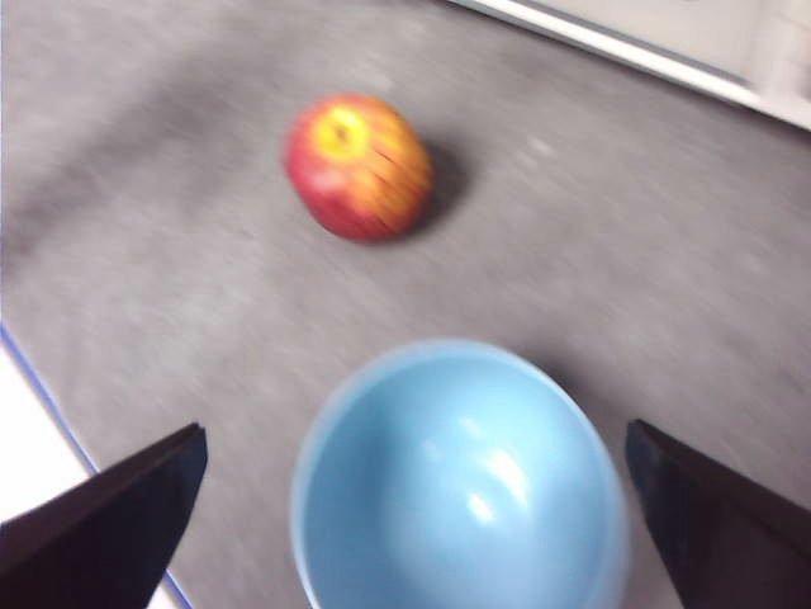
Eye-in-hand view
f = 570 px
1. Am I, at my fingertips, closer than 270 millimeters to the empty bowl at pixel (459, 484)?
Yes
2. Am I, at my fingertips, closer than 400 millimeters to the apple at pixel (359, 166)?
Yes
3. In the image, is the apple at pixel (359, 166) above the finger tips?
Yes
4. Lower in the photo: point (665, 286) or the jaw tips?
The jaw tips
